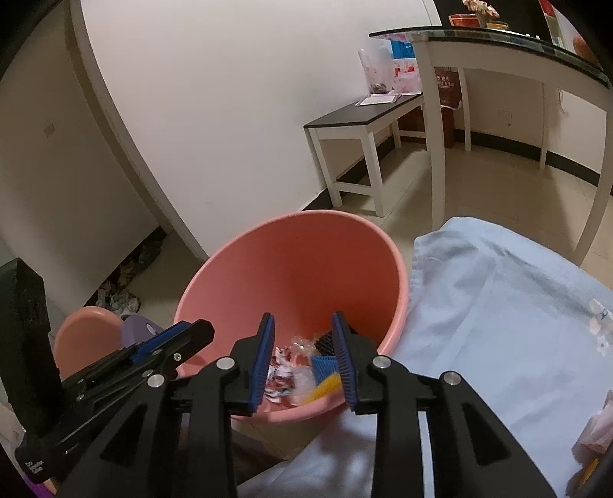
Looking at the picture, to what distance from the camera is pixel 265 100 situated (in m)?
0.739

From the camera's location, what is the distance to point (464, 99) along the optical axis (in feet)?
3.274

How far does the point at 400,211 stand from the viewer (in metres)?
1.023

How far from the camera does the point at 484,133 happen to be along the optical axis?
3.740ft

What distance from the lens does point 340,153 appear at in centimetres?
114.8

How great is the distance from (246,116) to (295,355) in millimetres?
783

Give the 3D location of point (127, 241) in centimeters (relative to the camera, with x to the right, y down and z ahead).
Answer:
(-141.2, -14.6, 147.6)

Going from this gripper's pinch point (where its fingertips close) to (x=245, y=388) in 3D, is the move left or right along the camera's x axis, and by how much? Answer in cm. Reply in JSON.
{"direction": "left", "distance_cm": 2.1}

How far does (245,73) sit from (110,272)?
1.744 m

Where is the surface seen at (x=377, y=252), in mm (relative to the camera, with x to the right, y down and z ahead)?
(65, -7, 204)

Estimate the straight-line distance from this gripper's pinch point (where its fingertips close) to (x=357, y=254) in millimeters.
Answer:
125

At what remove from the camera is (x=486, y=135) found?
113.4 centimetres

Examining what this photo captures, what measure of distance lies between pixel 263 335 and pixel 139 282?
1.707 m

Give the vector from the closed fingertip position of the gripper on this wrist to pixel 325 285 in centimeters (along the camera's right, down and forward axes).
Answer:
(2.4, -0.4, 16.8)

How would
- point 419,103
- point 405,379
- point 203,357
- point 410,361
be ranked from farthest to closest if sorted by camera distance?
1. point 419,103
2. point 203,357
3. point 410,361
4. point 405,379

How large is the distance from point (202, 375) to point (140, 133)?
2.385 feet

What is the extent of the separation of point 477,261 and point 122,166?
76.57 inches

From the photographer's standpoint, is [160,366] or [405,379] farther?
[160,366]

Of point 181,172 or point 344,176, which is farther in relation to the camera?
point 344,176

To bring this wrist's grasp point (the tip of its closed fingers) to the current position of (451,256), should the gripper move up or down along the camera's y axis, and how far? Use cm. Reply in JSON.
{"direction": "up", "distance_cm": 3.9}

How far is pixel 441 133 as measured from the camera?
543mm

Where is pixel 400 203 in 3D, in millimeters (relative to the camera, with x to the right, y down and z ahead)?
(461, -270, 1062)

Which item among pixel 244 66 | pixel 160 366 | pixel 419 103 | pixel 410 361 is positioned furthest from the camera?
pixel 419 103

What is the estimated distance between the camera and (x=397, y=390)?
62mm

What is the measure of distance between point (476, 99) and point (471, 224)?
167.5cm

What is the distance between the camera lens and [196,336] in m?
0.142

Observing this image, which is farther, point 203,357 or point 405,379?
point 203,357
